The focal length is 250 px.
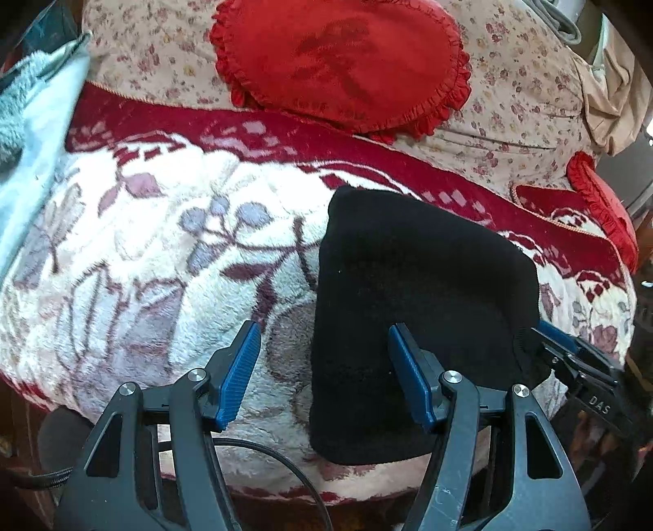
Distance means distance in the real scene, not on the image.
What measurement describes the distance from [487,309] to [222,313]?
0.580ft

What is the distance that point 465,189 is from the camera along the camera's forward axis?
0.302 metres

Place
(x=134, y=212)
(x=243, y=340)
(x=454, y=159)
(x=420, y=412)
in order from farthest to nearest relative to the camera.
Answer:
1. (x=454, y=159)
2. (x=134, y=212)
3. (x=243, y=340)
4. (x=420, y=412)

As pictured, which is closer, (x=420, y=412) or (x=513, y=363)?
(x=420, y=412)

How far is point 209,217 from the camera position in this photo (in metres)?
0.178

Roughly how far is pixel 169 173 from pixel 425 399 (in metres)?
0.253

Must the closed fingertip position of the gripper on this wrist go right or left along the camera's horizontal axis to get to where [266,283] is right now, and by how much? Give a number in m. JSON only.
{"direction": "left", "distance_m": 0.038}

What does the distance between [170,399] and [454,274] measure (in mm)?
156

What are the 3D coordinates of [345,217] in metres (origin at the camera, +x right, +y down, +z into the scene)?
(0.013, -0.029, 0.142)

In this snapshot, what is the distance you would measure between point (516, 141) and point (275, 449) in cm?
70.2

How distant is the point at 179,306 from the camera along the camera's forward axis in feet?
0.475

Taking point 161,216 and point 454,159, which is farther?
point 454,159

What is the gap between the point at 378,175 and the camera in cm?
25.8

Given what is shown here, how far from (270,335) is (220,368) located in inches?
2.87

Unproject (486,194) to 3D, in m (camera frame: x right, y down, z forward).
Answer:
(0.258, -0.116, 0.326)

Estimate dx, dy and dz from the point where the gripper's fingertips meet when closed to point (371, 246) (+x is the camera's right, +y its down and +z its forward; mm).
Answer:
(26, -46, 4)

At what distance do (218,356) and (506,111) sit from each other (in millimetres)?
691

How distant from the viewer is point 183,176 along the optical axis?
193 millimetres

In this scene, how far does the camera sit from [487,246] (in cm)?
14.5

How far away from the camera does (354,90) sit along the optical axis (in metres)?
0.303

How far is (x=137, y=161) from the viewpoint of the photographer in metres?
0.196

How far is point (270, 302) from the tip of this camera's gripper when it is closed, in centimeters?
5.1

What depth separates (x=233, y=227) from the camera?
18.1 cm

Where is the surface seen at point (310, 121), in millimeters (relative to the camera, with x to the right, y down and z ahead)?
(-20, -230, 348)

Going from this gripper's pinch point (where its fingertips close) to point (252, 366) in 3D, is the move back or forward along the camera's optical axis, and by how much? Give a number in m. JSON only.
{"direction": "back", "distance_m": 0.024}

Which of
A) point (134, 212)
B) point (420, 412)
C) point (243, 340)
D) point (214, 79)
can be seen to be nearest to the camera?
point (420, 412)

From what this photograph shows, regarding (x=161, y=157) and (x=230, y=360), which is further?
(x=161, y=157)
